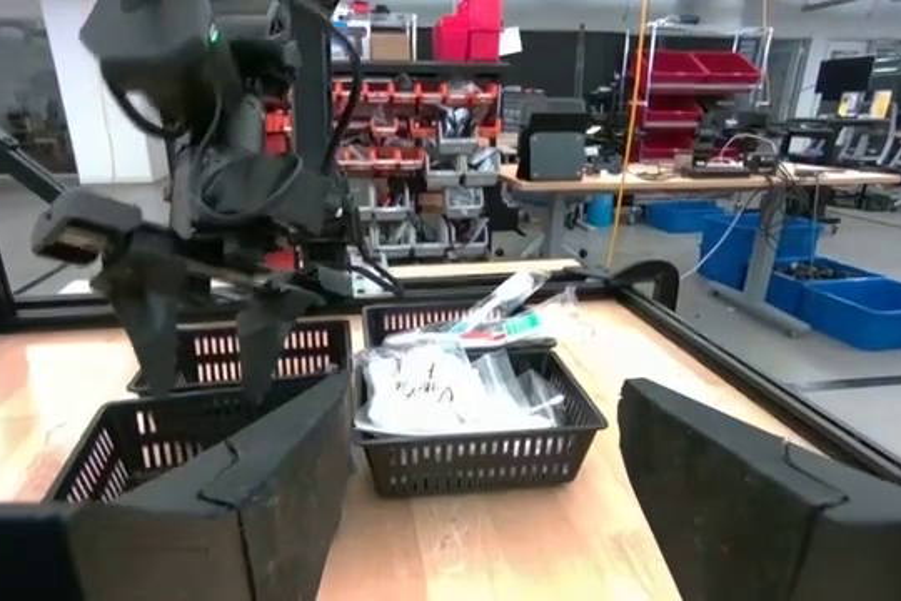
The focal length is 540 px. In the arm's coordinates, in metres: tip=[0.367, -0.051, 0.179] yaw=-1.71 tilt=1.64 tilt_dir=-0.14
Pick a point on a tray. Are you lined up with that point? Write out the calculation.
Tray: pixel (461, 441)
Where the gripper would land if lowered straight down: below the image
Error right in the image: about 0.006 m
Error up in the image: about 0.185 m
Image right, in the arm's axes = (cos(yaw), sin(yaw)) = (cos(-1.71), sin(-1.71)) = (-0.139, -0.990)
Image up, in the arm's axes = (-sin(yaw), cos(yaw)) = (0.990, -0.139)
Move = error right * image right + error up * image up = 0.006 * (-0.139, -0.990) + 0.185 * (0.990, -0.139) = (0.182, -0.032) m
Goal = tip + move = (0.367, -0.051) + (0.182, -0.032) = (0.549, -0.083) m
Length of the move = sqrt(0.182^2 + (-0.032)^2) = 0.185 m
Lined up (within 0.02 m)? 0.185 >= 0.02, so no
